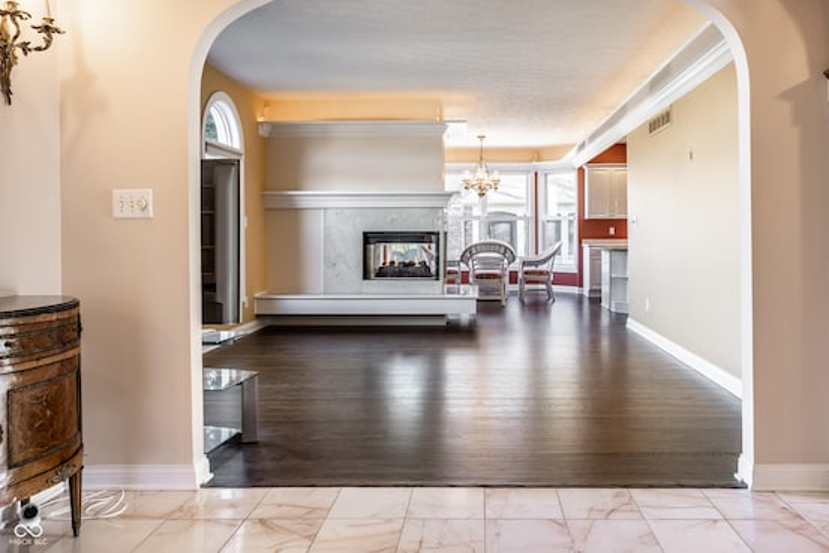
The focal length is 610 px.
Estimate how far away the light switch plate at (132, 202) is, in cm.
262.7
